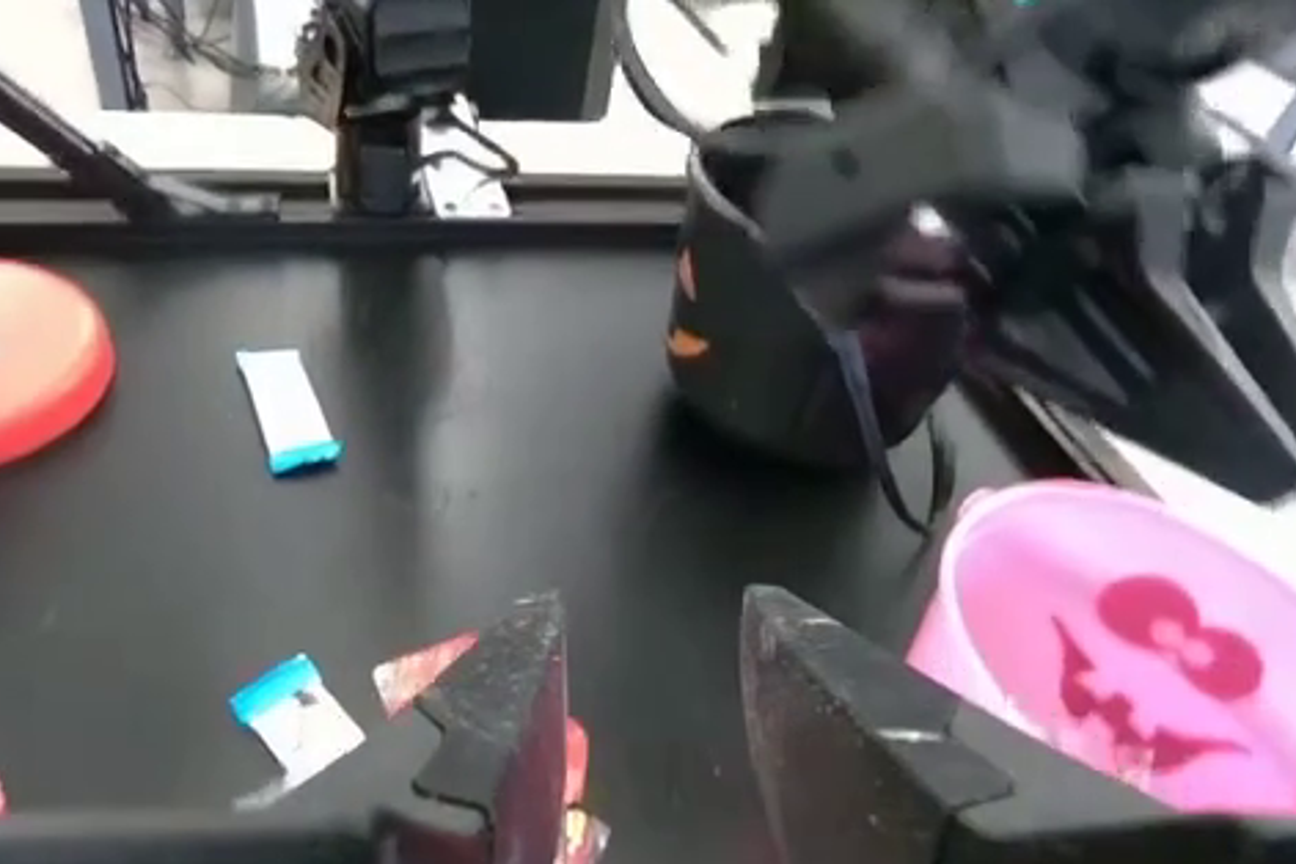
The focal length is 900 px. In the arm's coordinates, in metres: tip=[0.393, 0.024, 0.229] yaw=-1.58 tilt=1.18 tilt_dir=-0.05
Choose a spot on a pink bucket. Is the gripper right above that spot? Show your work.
Pink bucket: at (1143, 661)
Where the gripper would land: below the image
Gap right in the image ≈ 0.238 m
Gap up in the image ≈ 0.145 m
Image right, in the arm's axes = (cos(yaw), sin(yaw)) = (cos(-1.58), sin(-1.58)) = (-0.009, -1.000)
Image up, in the arm's axes = (-sin(yaw), cos(yaw)) = (1.000, -0.009)
Move = gap right × image right + gap up × image up = 0.238 × (-0.009, -1.000) + 0.145 × (1.000, -0.009) = (0.143, -0.239) m
Goal = tip + move = (0.393, 0.024) + (0.143, -0.239) = (0.536, -0.215) m
Distance to move = √(0.143² + (-0.239)²) = 0.279 m
Lined up (within 0.02 m)? 0.279 ≥ 0.02, so no
